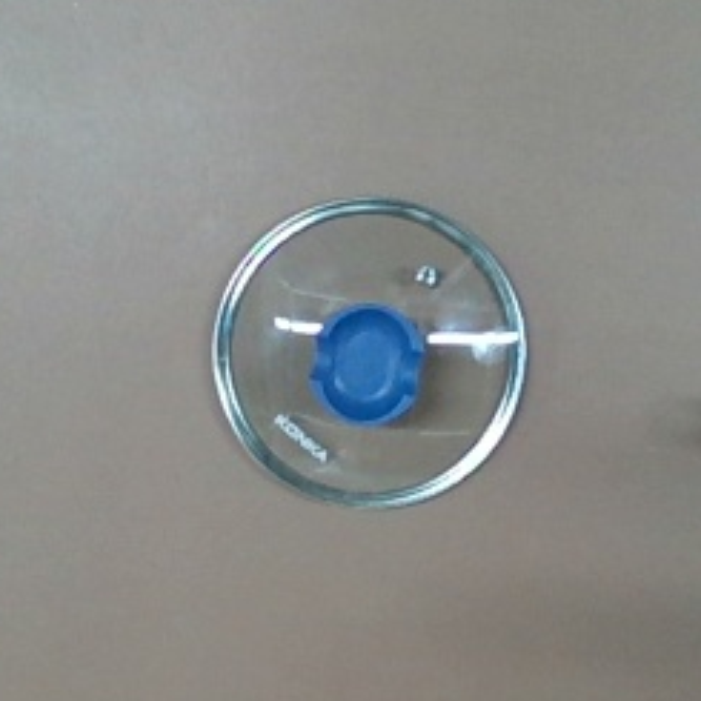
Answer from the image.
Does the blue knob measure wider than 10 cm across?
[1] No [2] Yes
1
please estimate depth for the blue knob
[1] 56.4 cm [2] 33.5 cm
1
